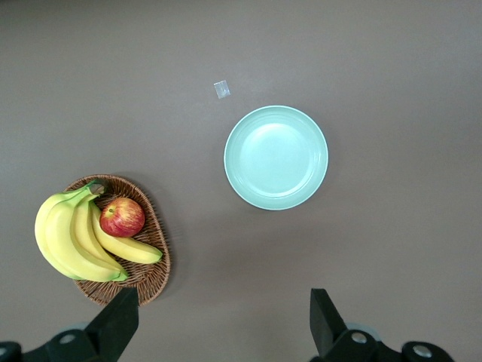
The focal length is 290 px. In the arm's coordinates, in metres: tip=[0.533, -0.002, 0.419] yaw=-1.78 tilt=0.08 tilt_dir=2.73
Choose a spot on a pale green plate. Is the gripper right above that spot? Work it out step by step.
Pale green plate: pixel (276, 150)
Going straight down, the gripper lands at: (241, 182)
Offset right in the image ≈ 0.070 m
Offset up in the image ≈ 0.060 m
Image right, in the arm's axes = (cos(yaw), sin(yaw)) = (cos(-1.78), sin(-1.78)) = (-0.208, -0.978)
Image up, in the arm's axes = (-sin(yaw), cos(yaw)) = (0.978, -0.208)
Move = offset right · image right + offset up · image up = 0.070 · (-0.208, -0.978) + 0.060 · (0.978, -0.208) = (0.044, -0.081) m
Goal = tip + move = (0.533, -0.002) + (0.044, -0.081) = (0.577, -0.083) m
Length of the move = √(0.044² + (-0.081)²) = 0.092 m
Lined up (within 0.02 m)? 0.092 ≥ 0.02, so no
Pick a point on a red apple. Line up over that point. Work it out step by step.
Red apple: pixel (123, 218)
Going straight down, the gripper lands at: (241, 182)
Offset right in the image ≈ -0.213 m
Offset up in the image ≈ -0.052 m
Image right, in the arm's axes = (cos(yaw), sin(yaw)) = (cos(-1.78), sin(-1.78)) = (-0.208, -0.978)
Image up, in the arm's axes = (-sin(yaw), cos(yaw)) = (0.978, -0.208)
Move = offset right · image right + offset up · image up = -0.213 · (-0.208, -0.978) + (-0.052) · (0.978, -0.208) = (-0.007, 0.219) m
Goal = tip + move = (0.533, -0.002) + (-0.007, 0.219) = (0.526, 0.217) m
Length of the move = √((-0.007)² + 0.219²) = 0.219 m
Lined up before moving (within 0.02 m)? 0.219 ≥ 0.02, so no
